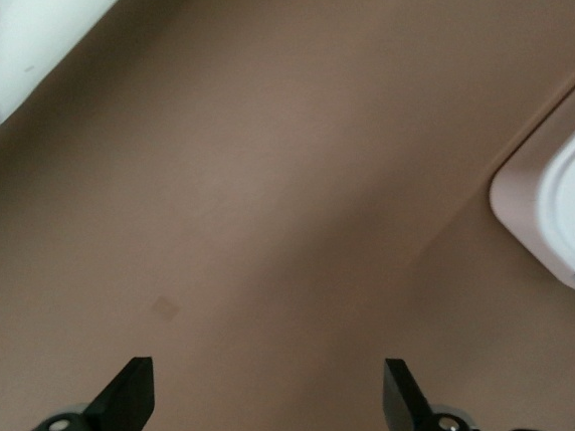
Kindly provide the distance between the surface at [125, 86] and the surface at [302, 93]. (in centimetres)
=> Around 19.8 centimetres.
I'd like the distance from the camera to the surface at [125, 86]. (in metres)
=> I'd say 0.437 metres.
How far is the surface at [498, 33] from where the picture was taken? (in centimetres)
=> It's 44.1 centimetres away.
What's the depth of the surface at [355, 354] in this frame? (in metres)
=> 0.475 metres from the camera.
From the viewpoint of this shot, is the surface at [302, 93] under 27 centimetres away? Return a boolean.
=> False
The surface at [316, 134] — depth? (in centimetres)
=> The surface at [316, 134] sits about 44.7 centimetres away.
